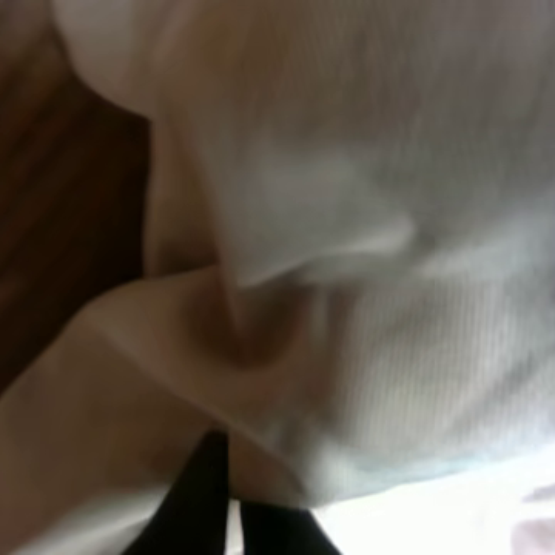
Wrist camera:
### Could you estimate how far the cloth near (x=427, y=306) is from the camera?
9.4 cm

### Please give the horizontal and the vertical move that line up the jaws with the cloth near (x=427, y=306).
Right: 3.6 cm, then up: 2.6 cm

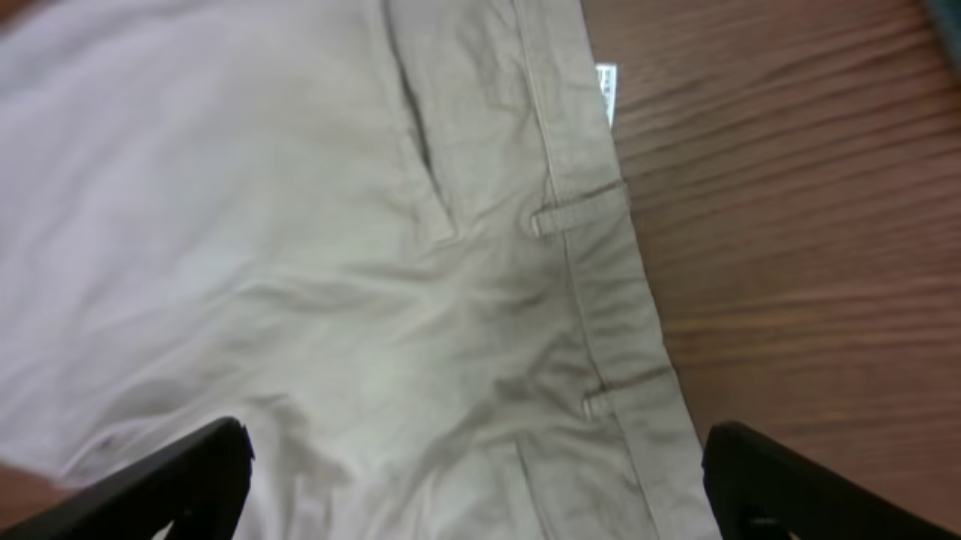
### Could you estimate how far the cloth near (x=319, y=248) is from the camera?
29.9 cm

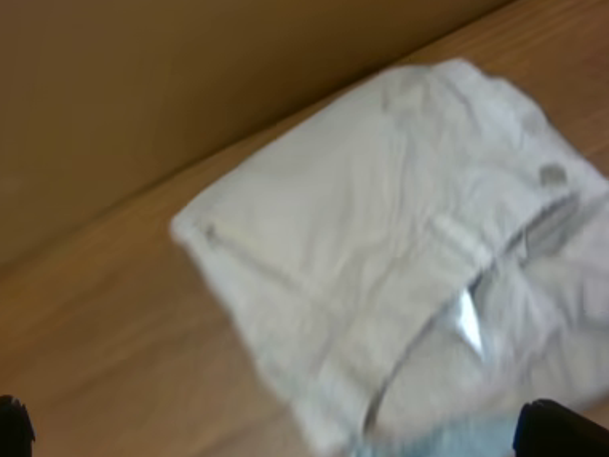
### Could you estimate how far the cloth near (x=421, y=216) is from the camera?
35.7 cm

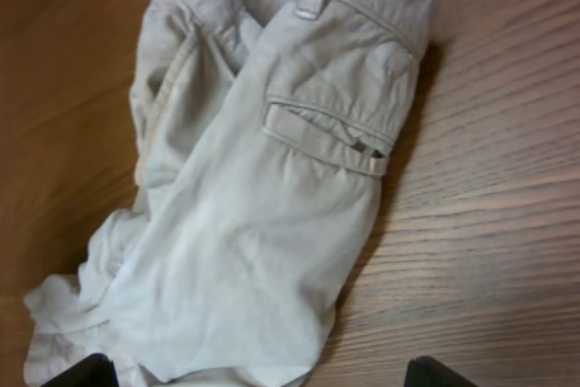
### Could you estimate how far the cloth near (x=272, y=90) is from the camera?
22.0 cm

